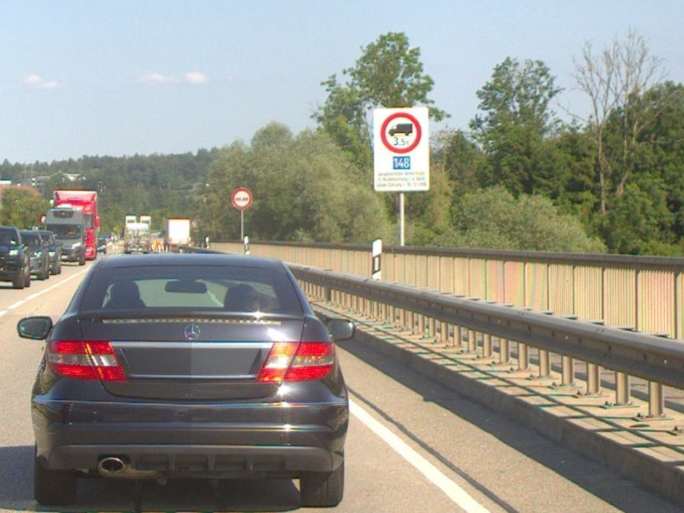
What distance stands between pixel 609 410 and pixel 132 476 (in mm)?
7210

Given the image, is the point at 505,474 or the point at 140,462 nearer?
the point at 140,462

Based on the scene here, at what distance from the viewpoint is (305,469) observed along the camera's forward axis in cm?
1369

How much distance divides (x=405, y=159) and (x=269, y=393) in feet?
122

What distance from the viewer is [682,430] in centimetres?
1830

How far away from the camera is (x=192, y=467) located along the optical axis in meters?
13.7

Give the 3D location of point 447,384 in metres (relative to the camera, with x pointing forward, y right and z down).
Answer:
(26.55, 1.01, 1.22)

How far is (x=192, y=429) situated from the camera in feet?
44.6

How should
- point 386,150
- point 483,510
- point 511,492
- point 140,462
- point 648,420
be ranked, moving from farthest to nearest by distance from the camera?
point 386,150
point 648,420
point 511,492
point 483,510
point 140,462

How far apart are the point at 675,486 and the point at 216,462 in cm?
351

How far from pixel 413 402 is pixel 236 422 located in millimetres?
10454

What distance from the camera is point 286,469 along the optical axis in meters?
13.7

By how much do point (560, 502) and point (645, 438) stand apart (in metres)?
2.54

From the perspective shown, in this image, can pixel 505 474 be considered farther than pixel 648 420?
No

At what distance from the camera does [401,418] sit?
71.1 ft

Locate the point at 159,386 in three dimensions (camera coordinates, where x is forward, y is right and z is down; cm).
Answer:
(1363, -91, 64)

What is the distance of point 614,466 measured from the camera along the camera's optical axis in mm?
17742

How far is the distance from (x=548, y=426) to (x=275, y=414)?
7445 mm

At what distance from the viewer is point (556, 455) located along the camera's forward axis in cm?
1850

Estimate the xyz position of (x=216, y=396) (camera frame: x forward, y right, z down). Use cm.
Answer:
(1365, -62, 69)

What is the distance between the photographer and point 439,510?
1489cm

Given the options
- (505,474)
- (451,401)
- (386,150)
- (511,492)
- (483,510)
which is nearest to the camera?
(483,510)

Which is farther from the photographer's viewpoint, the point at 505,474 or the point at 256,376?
the point at 505,474
